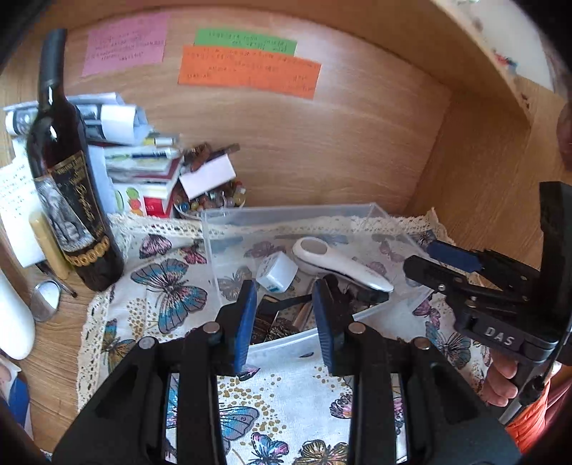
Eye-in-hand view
Quick one: depth of the small white box located at <277, 272>? Give it in millimeters.
Answer:
223 mm
the depth at the spot at <460, 314>? Give it in millimeters.
Answer:
87 mm
Depth reading at the butterfly-print cloth located at <279, 401>? Give it in millimeters.
Answer:
151 mm
The spot at <180, 122> closer than 200 mm to the lens? (yes/no)
Answer:
no
